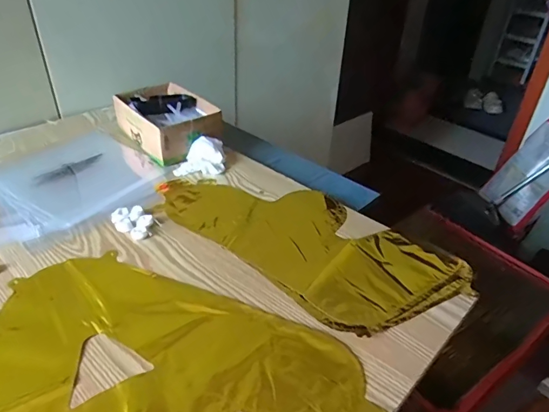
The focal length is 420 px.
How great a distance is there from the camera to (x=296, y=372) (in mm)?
400

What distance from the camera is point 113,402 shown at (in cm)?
36.9

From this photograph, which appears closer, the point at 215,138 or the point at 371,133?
the point at 215,138

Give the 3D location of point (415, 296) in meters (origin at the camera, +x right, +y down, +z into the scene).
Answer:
(0.163, 0.105, 0.486)

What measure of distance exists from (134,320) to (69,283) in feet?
0.341

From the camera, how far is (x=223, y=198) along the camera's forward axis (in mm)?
644

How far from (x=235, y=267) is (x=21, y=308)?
0.236 metres

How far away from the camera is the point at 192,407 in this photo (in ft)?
1.213

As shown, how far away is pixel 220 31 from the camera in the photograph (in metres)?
1.096

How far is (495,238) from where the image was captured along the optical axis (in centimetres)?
210.4

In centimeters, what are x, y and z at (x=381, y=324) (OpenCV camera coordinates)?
(11.5, 12.7, 45.1)

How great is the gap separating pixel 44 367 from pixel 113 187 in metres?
0.334

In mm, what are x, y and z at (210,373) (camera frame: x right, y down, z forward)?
(-60, 158, 396)

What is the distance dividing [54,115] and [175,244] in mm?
510

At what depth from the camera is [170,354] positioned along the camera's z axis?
16.19 inches

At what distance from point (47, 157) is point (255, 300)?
492mm

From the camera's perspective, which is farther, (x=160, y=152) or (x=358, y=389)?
(x=160, y=152)

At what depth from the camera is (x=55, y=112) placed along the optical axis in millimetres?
867

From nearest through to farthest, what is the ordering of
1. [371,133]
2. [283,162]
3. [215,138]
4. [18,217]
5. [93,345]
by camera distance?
[93,345]
[18,217]
[215,138]
[283,162]
[371,133]

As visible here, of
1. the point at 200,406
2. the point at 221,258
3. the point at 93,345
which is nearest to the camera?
the point at 200,406

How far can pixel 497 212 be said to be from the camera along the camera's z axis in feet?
6.634

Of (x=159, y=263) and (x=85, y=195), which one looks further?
(x=85, y=195)

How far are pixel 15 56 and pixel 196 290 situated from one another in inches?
24.91
